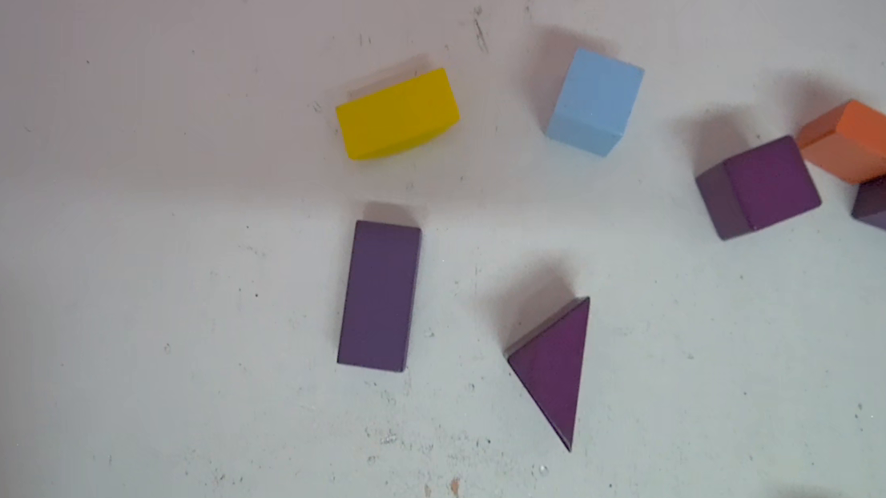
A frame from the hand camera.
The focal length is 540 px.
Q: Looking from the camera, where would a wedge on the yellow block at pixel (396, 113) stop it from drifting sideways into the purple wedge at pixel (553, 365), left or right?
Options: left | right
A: right
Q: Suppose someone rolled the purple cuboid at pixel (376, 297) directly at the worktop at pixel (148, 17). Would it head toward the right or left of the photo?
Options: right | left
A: left
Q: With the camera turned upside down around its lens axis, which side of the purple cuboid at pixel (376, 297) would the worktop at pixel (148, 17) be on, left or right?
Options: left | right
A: right
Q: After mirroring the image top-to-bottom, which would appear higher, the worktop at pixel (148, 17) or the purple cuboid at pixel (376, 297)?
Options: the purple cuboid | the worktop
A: the purple cuboid
